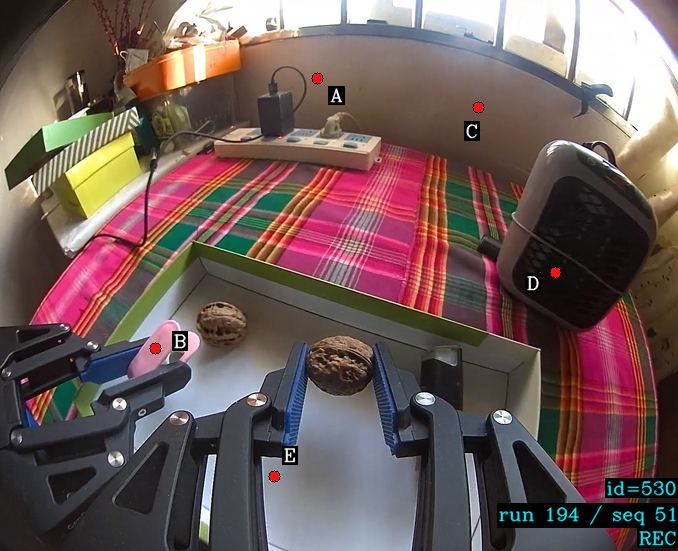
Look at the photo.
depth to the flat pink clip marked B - 109mm
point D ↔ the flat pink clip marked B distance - 254mm
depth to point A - 386mm
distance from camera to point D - 137mm
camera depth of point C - 312mm
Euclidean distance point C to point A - 301mm
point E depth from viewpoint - 106mm
